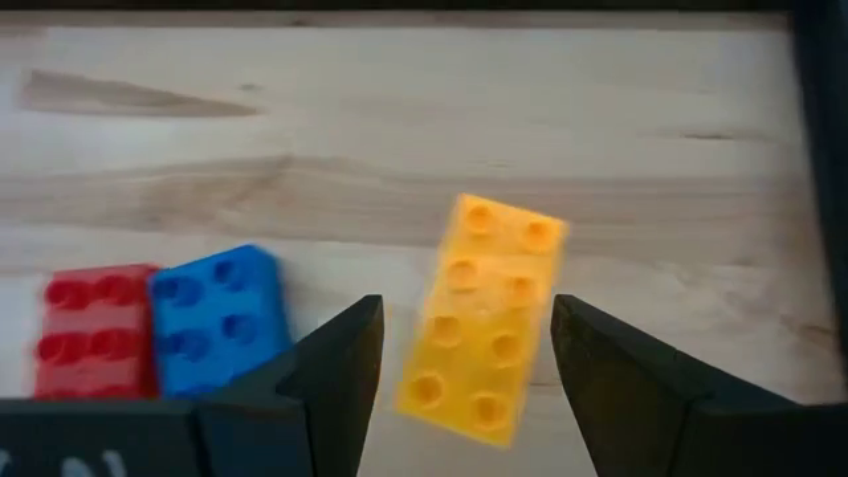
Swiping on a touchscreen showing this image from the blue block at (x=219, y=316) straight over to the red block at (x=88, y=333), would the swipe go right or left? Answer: left
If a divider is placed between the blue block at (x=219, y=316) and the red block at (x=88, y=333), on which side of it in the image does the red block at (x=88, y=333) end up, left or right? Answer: left
